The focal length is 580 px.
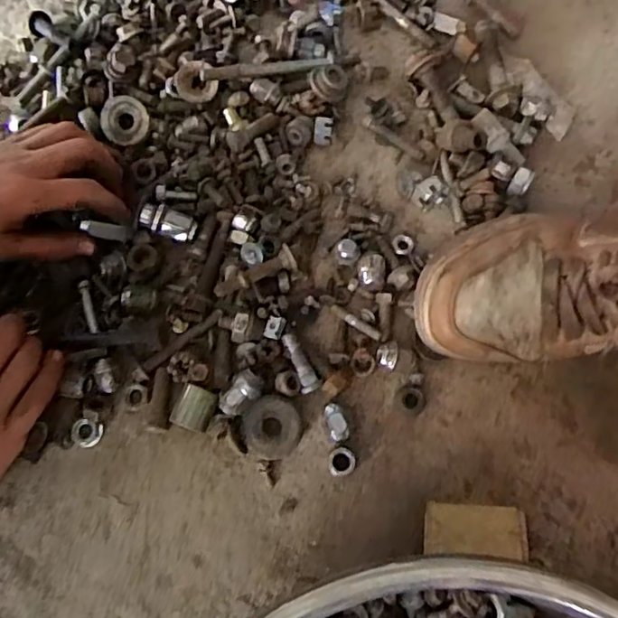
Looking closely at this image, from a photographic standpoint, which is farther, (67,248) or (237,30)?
(237,30)

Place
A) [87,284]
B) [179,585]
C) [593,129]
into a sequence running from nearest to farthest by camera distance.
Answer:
[179,585], [87,284], [593,129]

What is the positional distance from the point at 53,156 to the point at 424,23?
12.95 inches

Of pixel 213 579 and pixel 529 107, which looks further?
pixel 529 107

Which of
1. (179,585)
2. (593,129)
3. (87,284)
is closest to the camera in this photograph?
(179,585)

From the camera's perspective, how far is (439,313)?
397 mm

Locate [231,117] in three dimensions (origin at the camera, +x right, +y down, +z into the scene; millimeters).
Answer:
(-63, -158, 476)

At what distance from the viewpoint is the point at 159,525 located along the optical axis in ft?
1.323

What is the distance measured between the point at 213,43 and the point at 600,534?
1.628 feet

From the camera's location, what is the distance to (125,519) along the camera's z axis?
0.403 metres

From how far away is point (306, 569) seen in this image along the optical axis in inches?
15.83

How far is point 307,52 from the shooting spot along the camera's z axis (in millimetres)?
493

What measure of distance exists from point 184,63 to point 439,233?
0.833 ft

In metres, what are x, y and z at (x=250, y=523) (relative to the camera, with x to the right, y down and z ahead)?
(-0.041, 0.151, 0.410)

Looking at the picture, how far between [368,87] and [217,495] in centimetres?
35.4

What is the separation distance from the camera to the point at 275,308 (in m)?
0.439

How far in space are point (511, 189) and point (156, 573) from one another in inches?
15.17

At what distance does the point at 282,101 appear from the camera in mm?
483

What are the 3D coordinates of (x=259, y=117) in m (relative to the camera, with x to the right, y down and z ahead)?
(-0.040, -0.156, 0.474)

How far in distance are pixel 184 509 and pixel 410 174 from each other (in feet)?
1.000

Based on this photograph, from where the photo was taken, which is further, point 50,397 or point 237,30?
point 237,30

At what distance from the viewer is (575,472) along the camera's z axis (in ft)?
1.386

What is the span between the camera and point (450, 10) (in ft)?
1.708
